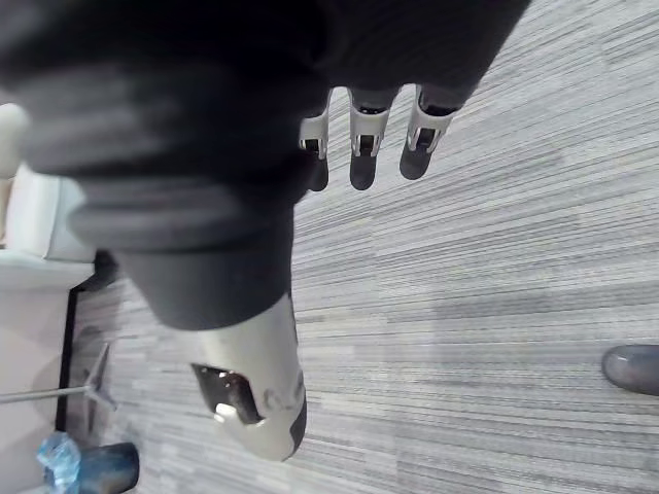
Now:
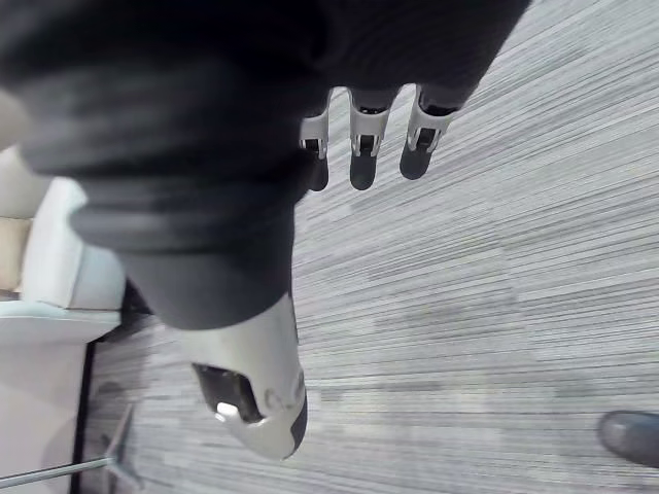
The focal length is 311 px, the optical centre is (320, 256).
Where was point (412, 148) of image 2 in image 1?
on the gripper
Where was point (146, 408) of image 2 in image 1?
[119, 346]
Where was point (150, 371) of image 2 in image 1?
[123, 315]
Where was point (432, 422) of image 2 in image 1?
[311, 345]
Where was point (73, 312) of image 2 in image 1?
[51, 262]
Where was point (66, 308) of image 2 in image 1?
[44, 257]
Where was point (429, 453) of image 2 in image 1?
[307, 366]
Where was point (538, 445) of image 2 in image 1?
[368, 357]
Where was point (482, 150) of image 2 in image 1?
hidden
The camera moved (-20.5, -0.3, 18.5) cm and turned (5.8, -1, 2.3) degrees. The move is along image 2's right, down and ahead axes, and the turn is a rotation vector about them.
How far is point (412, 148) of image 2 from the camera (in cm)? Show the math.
Match in image 1: it moves with the camera, so can't triangulate
Estimated depth ≈ 15.0 cm
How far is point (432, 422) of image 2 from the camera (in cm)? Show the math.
Match in image 1: (311, 345)
Lens distortion: small
Without the rotation = (311, 345) rotated by (-5.8, 1, -2.3) degrees = (321, 380)
Disparity in x = 321 - 432 = -111 px
Pixels from centre = 321 - 320 = 1 px
Depth = (focal length · move right - pixels from centre · move ahead) / disparity = (311 · (-20.5) - 1 · 18.5) / (-111) = (-6375.5 - 18.5) / (-111) = -6394 / (-111) = 57.6 cm
